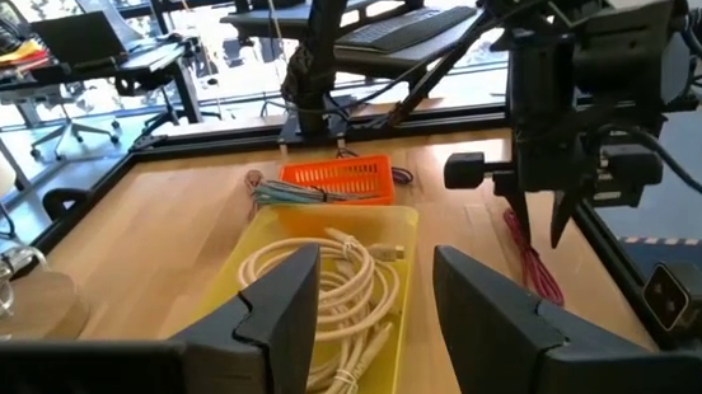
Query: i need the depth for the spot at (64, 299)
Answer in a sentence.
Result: That's 45.0 cm.
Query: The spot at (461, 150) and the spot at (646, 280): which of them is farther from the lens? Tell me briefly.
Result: the spot at (461, 150)
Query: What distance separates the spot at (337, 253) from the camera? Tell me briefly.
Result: Somewhere near 45.1 cm.
